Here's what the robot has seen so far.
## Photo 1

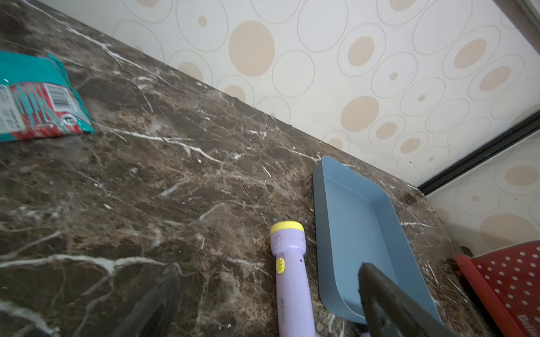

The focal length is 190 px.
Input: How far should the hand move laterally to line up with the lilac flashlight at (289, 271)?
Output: right by 2 cm
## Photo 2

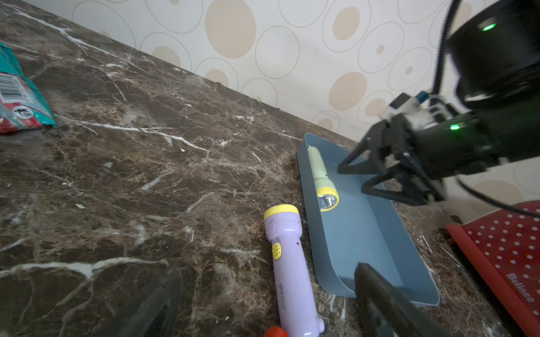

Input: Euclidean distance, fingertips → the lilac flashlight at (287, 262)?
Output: 11 cm
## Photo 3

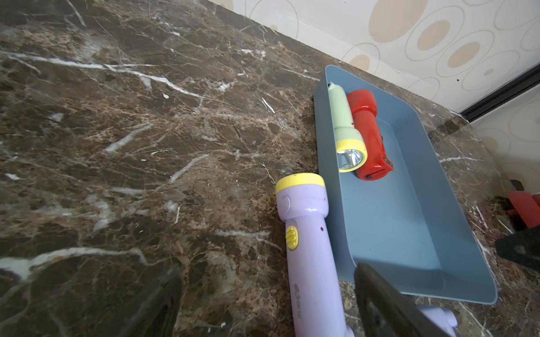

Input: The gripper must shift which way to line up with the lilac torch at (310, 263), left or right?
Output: right
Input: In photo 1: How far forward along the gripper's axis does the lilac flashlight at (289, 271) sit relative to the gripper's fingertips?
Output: 8 cm
